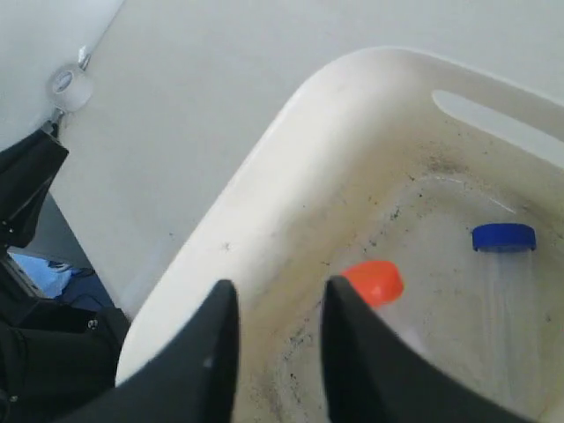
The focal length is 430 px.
Teleop here, how wide is the blue cap at (502, 236) so I can set the jaws (mm)?
19 millimeters
Report the depth value at the orange cap at (374, 282). Use mm.
306 millimeters
